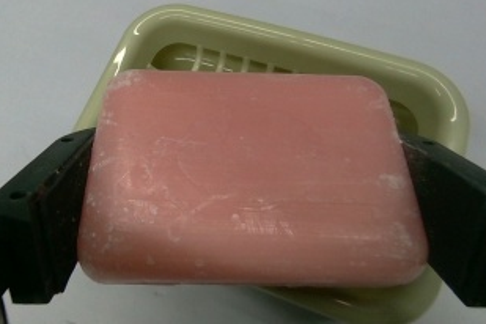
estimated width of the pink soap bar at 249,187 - 49 mm
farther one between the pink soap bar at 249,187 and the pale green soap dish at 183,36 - The pale green soap dish
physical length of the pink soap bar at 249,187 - 71 mm
